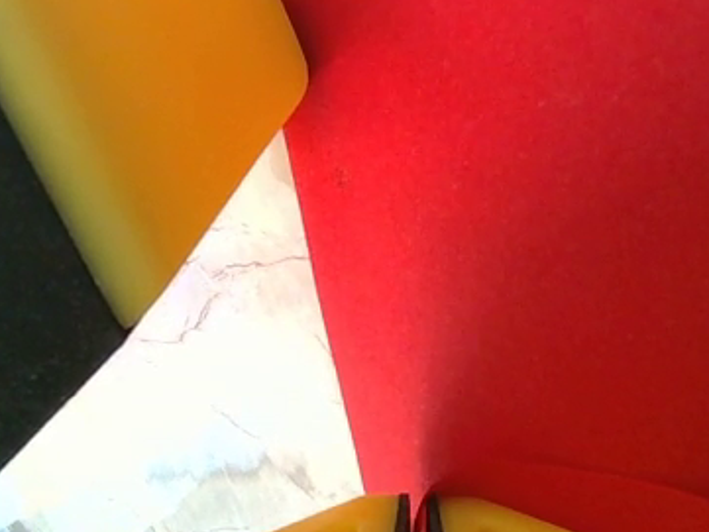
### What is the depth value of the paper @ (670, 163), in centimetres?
About 6.0 cm.

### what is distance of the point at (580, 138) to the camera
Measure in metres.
About 0.065 m.

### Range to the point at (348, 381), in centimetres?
About 10.6 cm.

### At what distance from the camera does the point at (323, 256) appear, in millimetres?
About 101 mm.

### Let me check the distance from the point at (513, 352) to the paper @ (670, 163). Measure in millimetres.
About 27 mm.

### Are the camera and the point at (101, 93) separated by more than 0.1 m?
No.

